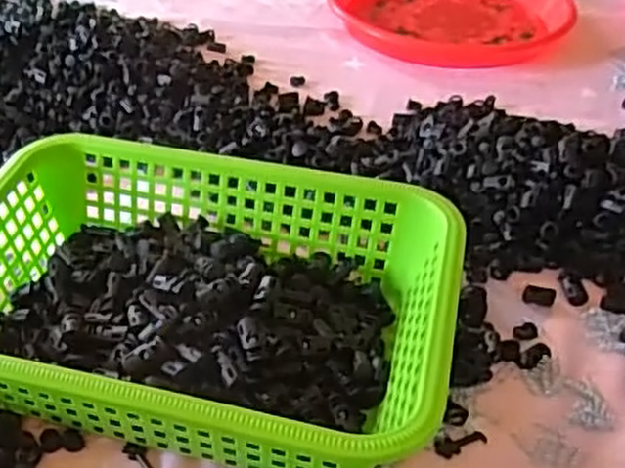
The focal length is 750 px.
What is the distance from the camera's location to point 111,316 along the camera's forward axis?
0.444m

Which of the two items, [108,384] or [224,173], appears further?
[224,173]

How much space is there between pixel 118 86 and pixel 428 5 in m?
0.410

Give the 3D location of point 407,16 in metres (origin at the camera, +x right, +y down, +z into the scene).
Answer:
(0.098, -0.237, 0.886)

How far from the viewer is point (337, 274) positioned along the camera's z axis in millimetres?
506

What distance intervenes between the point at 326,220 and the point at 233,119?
17.9cm

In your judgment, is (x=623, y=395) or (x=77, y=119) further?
(x=77, y=119)

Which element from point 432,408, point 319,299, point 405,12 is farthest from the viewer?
point 405,12

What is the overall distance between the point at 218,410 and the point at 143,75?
384 millimetres

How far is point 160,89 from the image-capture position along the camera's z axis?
663mm

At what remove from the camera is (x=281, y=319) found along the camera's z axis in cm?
45.1

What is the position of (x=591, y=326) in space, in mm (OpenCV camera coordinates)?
(180, 63, 528)

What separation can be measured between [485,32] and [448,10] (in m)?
0.065

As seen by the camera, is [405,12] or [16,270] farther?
[405,12]

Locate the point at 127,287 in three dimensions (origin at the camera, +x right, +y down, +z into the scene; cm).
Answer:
(-11.6, 3.4, 46.0)

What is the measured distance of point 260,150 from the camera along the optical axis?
0.626 meters

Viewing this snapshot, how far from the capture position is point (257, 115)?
26.00 inches

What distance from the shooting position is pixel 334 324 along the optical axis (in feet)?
1.536

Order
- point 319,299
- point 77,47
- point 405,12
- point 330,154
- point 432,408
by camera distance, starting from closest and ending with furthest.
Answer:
point 432,408 < point 319,299 < point 330,154 < point 77,47 < point 405,12

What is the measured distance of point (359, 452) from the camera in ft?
1.182

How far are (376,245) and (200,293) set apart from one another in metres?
0.130

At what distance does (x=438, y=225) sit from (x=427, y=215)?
0.012 m

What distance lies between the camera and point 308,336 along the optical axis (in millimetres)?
448
